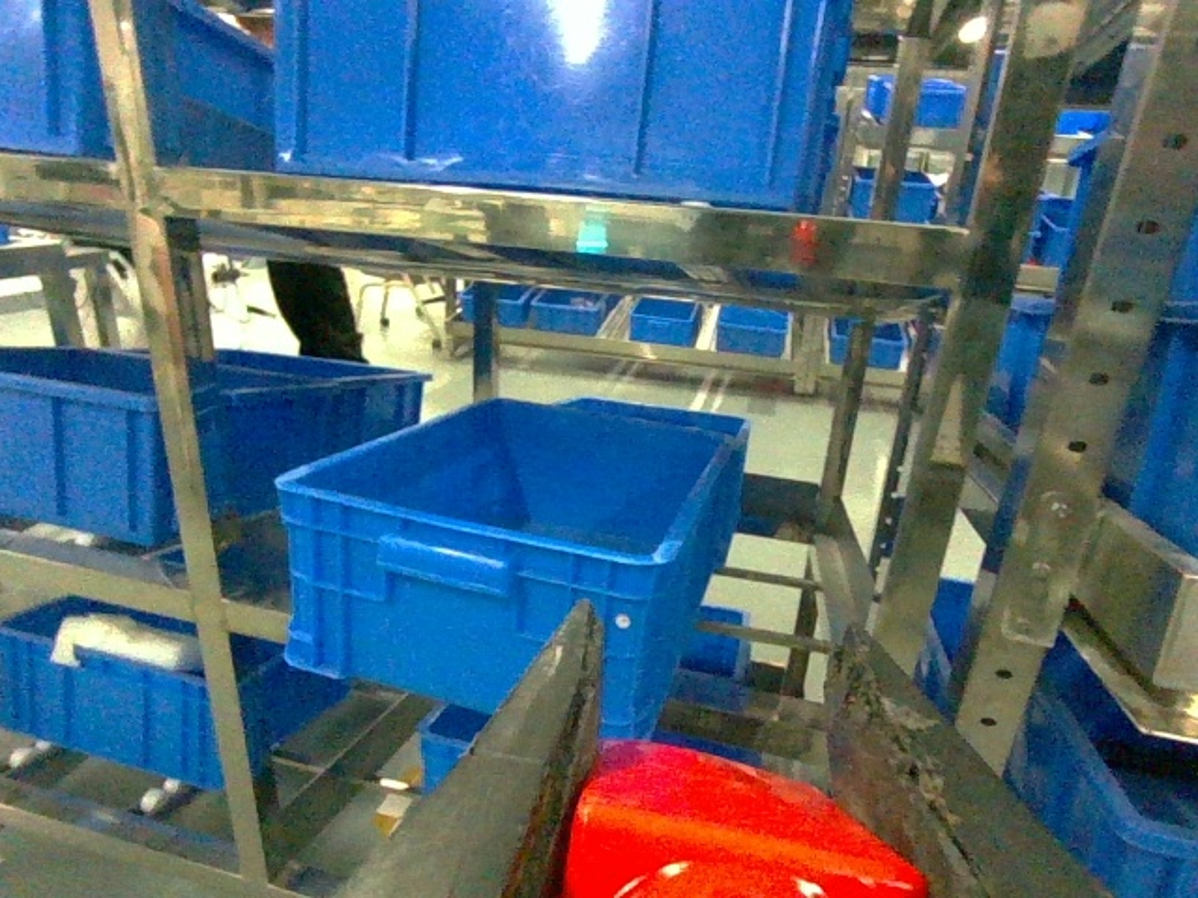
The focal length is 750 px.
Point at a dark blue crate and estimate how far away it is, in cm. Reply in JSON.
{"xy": [575, 98], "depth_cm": 55.7}
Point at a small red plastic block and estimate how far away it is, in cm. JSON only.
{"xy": [671, 822], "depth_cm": 6.9}
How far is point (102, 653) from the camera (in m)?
1.026
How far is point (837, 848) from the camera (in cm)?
6.7
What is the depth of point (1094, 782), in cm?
62.3
